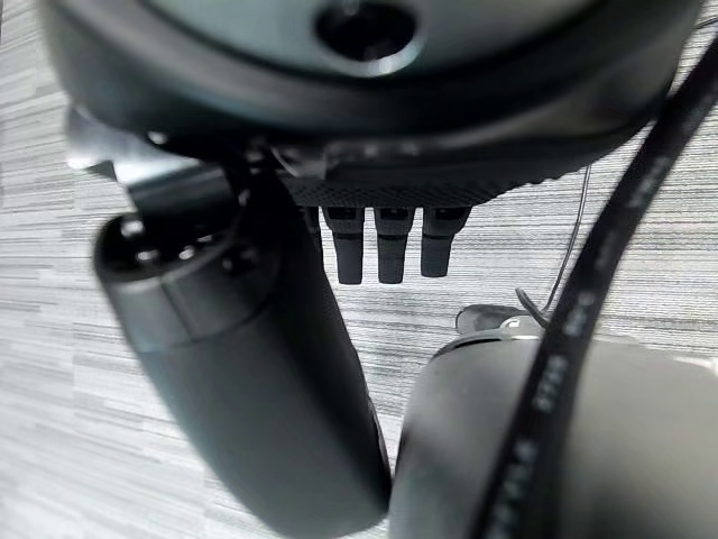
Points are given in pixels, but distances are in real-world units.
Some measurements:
### How far is the spot at (x=655, y=293) from the spot at (x=332, y=339)?
62.8 cm

### Estimate depth: the spot at (x=314, y=177).
6.5 cm

### Find the depth of the spot at (x=332, y=339).
7.4 cm

### Which would the camera see as farther away: the spot at (x=31, y=168) or the spot at (x=390, y=362)?
the spot at (x=31, y=168)

### distance from the spot at (x=31, y=168) to the spot at (x=193, y=476)?
96.6 cm

### Okay, the spot at (x=655, y=293) versus the spot at (x=193, y=476): which one's closer to the camera?
the spot at (x=655, y=293)

### The spot at (x=684, y=171) is how far from the camera?
49.0 cm

